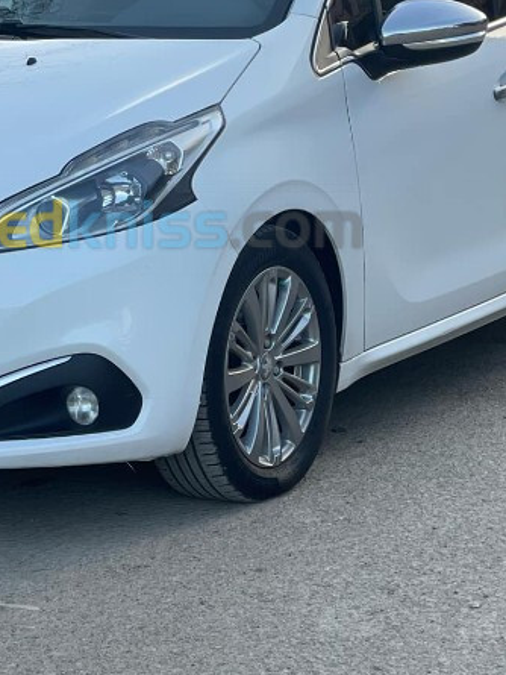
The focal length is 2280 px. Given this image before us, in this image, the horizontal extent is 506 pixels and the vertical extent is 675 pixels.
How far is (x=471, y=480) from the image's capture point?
5.80 meters

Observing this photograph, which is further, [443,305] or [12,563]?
[443,305]

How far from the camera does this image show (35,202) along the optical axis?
197 inches

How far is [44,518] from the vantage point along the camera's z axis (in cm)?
541

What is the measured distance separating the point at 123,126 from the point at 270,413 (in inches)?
32.0

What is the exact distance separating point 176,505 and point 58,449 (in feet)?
1.77

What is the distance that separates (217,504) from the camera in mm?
5498

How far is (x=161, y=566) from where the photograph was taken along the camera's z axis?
504 cm

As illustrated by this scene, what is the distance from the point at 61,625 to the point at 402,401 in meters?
2.21

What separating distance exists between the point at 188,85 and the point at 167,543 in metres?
1.07

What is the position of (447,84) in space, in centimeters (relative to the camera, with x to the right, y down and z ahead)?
(52, -68, 613)

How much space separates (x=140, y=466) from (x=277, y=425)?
16.5 inches

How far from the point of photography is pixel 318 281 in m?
5.58

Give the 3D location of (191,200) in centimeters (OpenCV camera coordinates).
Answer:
(-14, -31, 515)

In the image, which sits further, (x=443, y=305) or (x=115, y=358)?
(x=443, y=305)

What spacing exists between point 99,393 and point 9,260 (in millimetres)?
362

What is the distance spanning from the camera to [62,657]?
4.44m

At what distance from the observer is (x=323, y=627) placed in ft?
15.3

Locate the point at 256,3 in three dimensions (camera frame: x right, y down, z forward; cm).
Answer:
(1, -85, 580)

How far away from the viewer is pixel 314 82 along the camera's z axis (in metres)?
5.63
